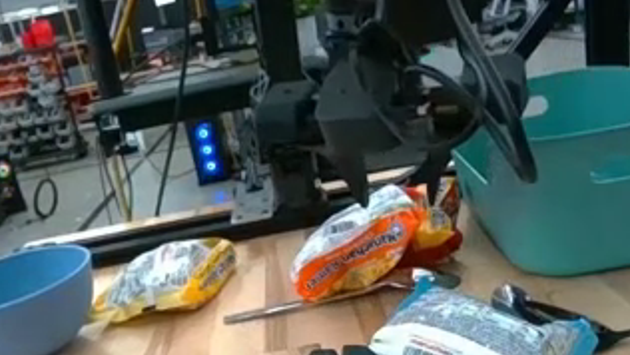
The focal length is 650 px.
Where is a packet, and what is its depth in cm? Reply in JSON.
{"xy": [172, 278], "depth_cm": 57.5}
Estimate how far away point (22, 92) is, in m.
4.57
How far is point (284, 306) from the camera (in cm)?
55.2
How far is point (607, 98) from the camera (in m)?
0.64
